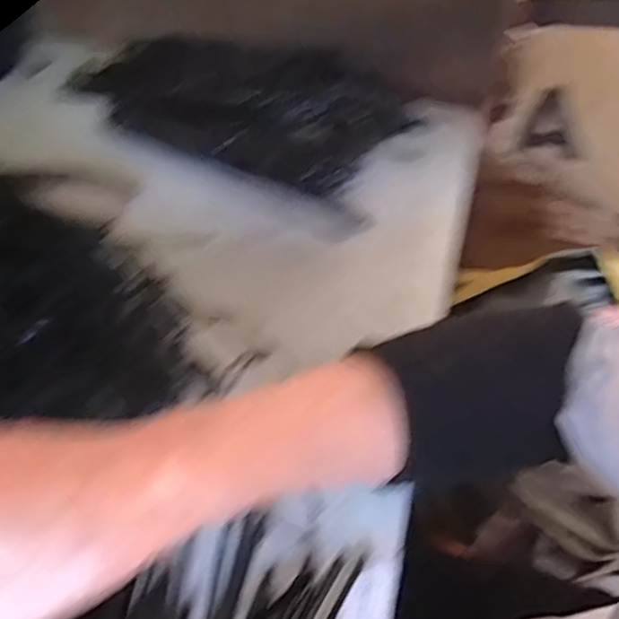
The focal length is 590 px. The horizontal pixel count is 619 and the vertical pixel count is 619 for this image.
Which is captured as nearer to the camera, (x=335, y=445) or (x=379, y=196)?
(x=335, y=445)

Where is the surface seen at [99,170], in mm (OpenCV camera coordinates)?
(-147, -98, 416)

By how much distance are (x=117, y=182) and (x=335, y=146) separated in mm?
155

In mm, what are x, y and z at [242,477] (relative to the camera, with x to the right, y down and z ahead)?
(-26, 64, 226)

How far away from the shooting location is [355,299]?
0.36 metres

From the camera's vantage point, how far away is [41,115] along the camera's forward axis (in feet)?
1.47

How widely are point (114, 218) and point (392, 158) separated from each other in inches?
7.81

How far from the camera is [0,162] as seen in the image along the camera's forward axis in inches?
16.46

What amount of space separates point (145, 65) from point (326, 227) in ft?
0.70

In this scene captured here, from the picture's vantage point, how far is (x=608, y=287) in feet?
1.95

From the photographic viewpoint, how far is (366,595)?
27.0cm

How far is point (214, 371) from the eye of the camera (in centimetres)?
33.2

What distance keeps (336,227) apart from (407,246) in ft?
0.16

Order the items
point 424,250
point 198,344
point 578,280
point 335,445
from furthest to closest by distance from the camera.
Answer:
point 578,280
point 424,250
point 198,344
point 335,445

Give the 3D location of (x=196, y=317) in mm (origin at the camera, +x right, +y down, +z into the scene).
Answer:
(-68, 5, 357)

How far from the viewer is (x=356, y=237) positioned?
39.1 centimetres

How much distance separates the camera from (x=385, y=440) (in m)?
0.25

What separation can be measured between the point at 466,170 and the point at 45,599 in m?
0.36

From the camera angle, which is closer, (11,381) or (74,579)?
(74,579)

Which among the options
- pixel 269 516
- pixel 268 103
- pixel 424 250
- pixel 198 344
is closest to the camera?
pixel 269 516

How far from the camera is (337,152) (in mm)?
426

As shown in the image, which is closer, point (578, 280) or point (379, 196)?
point (379, 196)

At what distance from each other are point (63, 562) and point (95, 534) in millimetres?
12
